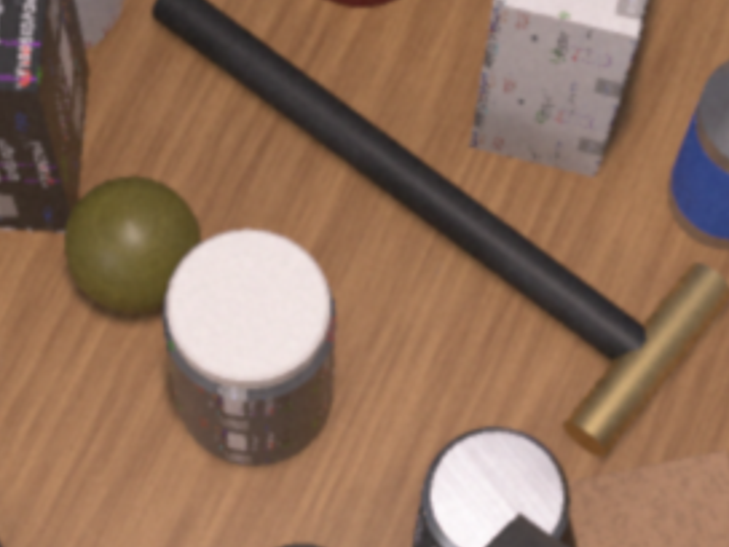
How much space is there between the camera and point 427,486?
950mm

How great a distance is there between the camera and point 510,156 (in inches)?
44.89

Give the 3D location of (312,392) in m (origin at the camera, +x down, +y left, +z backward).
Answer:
(0.055, 0.024, -1.001)

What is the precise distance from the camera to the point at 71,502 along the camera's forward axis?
1.067m

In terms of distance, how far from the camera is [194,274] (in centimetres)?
97.3

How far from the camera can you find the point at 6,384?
1088 mm

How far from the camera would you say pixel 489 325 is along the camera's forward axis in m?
1.106

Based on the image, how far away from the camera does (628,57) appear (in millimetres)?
1011

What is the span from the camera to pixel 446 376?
109.6 centimetres

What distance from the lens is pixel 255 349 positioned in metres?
0.961
